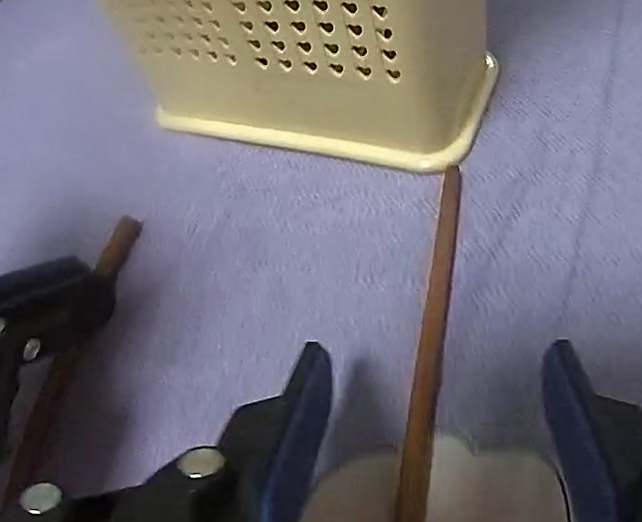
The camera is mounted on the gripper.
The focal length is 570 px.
(1) Which is the more distant of the spot at pixel <583, 405> and the spot at pixel <16, 328>?
Solution: the spot at pixel <16, 328>
(2) camera to the spot at pixel <8, 323> distance pls
Report lengths in centimeters.
Solution: about 13.8 cm
(3) Give me the range from the camera to the spot at pixel <313, 142>. Report lengths in centimeters.
Solution: about 19.0 cm
(4) What's the depth to the spot at pixel <391, 352>? Report lengths in centimeters.
Solution: about 14.7 cm
(5) For the log: distance between the spot at pixel <31, 181> and the spot at pixel <391, 352>? Report lengths in centimeters.
Solution: about 18.5 cm
(6) Which one's further back, the spot at pixel <628, 425> or the spot at pixel <31, 181>?
Solution: the spot at pixel <31, 181>
(7) Give the 3D distance separating the spot at pixel <313, 142> and the spot at pixel <16, 328>. Report lengths in centimeters.
Solution: about 11.3 cm
(8) How far do you reckon the spot at pixel <628, 425> is from the spot at pixel <583, 405>? Report lengths in centimeters.
Solution: about 1.0 cm
